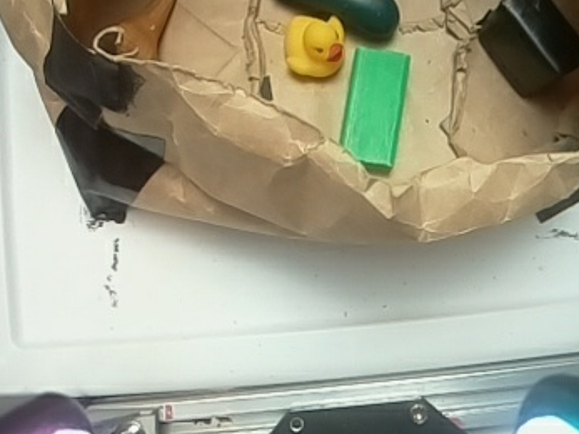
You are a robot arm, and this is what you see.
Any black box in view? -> yes
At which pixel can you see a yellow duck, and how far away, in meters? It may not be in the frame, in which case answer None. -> (314, 44), 0.28 m
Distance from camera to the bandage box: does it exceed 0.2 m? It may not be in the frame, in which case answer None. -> None
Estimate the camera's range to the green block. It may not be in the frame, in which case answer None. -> about 0.29 m
